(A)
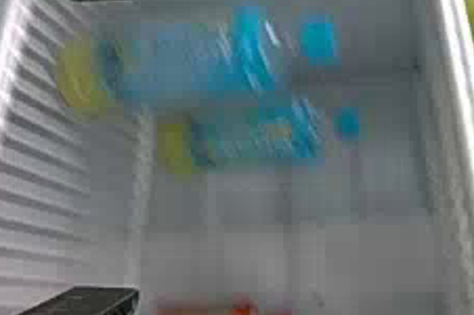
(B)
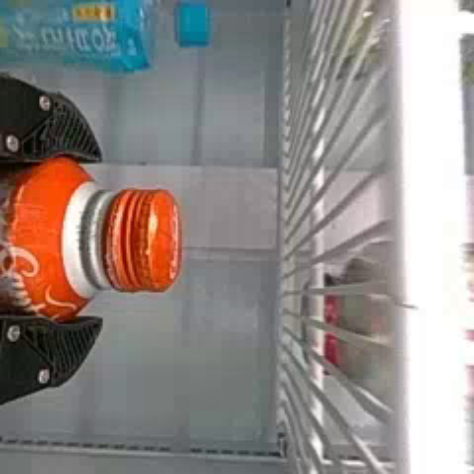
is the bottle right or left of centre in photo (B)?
left

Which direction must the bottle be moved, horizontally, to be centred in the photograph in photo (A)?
right

